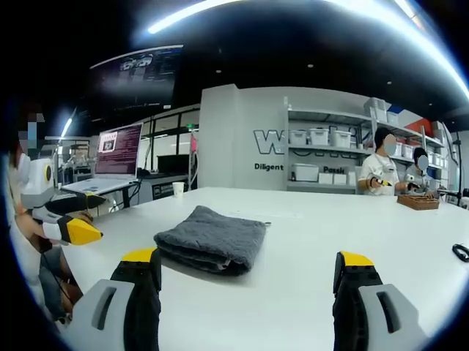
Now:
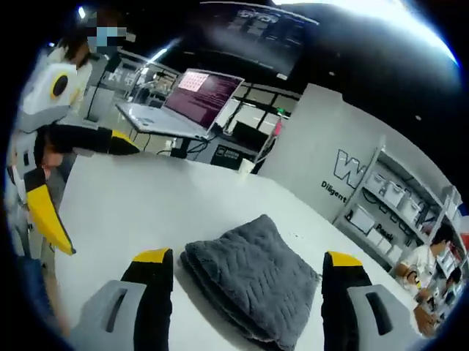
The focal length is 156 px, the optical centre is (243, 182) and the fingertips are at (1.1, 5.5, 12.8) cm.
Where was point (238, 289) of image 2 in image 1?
[188, 240]
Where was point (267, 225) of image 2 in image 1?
[203, 210]
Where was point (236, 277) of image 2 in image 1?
[185, 236]
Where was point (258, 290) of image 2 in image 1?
[203, 237]
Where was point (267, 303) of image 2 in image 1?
[211, 240]
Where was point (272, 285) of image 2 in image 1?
[214, 233]
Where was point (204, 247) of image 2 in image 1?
[162, 232]
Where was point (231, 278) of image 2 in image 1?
[182, 237]
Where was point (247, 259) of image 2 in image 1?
[191, 228]
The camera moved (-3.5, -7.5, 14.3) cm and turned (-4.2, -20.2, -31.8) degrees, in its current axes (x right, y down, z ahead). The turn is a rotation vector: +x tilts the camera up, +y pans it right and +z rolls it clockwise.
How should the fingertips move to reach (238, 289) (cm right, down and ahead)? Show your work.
Match in image 1: (188, 240)
Lens distortion: too large to triangulate
Depth by eye: about 14.2 cm
Right of the camera: about -0.5 cm
Down from the camera: about 11.7 cm
From the fingertips = (right, down, depth) - fingertips = (-0.5, 11.7, 14.2) - (1.1, 5.5, 12.8) = (-1.6, 6.2, 1.4) cm
Is that point where the fingertips would close? no
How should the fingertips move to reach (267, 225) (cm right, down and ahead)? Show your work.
Match in image 1: (203, 210)
Lens distortion: small
Without the rotation = (203, 210) rotated by (4.2, 20.2, 31.8) degrees = (251, 188)
Shift in y = 188 - 225 = -37 px
Pixels from centre = 188 - 182 = 6 px
Depth = (focal length * move down - pixels from centre * move ahead) / shift = (156 * (-7.5) - 6 * 14.3) / (-37) = (-1170 - 85.8) / (-37) = -1255.8 / (-37) = 33.9 cm
Right of the camera: about 5.6 cm
Down from the camera: about 9.6 cm
From the fingertips = (right, down, depth) - fingertips = (5.6, 9.6, 33.9) - (1.1, 5.5, 12.8) = (4.5, 4.1, 21.1) cm
Is that point where the fingertips would close? no
